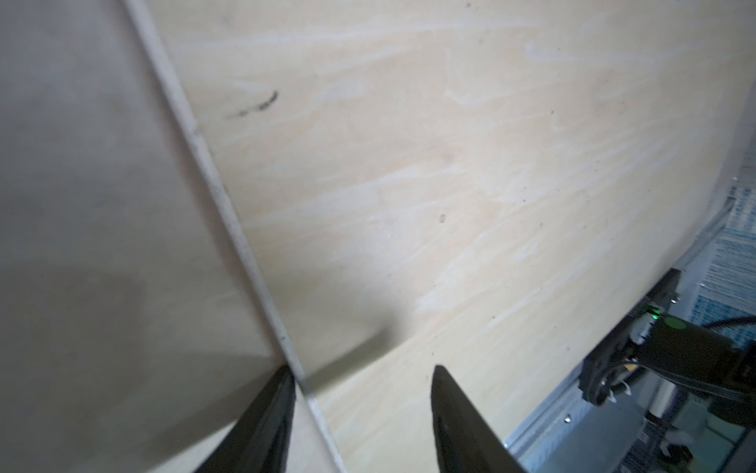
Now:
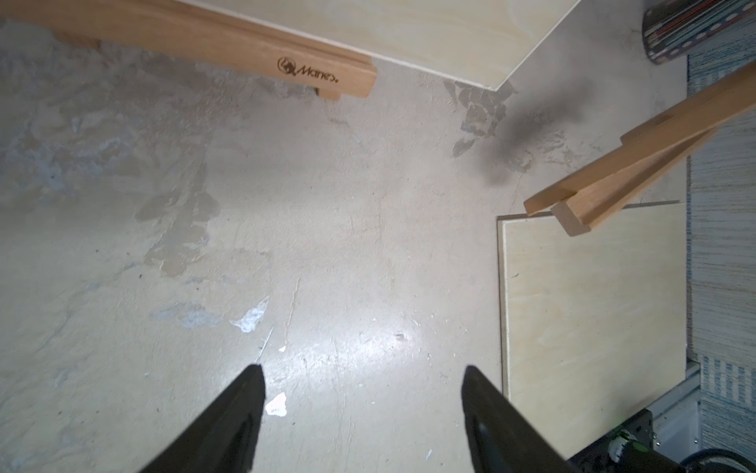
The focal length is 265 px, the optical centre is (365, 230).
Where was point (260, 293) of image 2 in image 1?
out of view
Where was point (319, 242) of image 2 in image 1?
out of view
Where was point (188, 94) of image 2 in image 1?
out of view
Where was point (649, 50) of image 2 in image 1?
out of view
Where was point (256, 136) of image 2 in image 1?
out of view
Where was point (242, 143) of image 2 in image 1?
out of view
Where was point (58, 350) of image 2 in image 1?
out of view
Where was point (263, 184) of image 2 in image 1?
out of view
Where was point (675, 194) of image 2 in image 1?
out of view
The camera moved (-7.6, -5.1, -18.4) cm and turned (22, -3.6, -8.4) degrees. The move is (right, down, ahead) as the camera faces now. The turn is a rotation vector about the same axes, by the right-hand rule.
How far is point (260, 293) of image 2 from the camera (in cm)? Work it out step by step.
Same point in image 1: out of view, so can't triangulate
Depth ≈ 20.2 cm
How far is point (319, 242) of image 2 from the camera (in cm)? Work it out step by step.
Same point in image 1: out of view, so can't triangulate
Depth ≈ 21.9 cm
